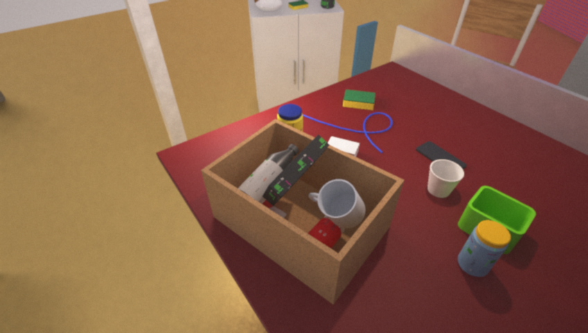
* **excess range of the point at [119, 268] relative to the mug @ [340, 203] (centimetres):** 80.8
* **the phone @ [437, 153] depth value (centimetres):** 105.7
* **camera-to-jar @ [484, 248] distance (centimetres):** 69.0
* **range to the point at [289, 134] (centimetres):** 90.0
* **est. distance the point at [244, 209] to the jar @ [484, 248] (centimetres):** 50.8
* **distance between the phone @ [437, 153] and the point at [202, 89] (centimetres):** 223.3
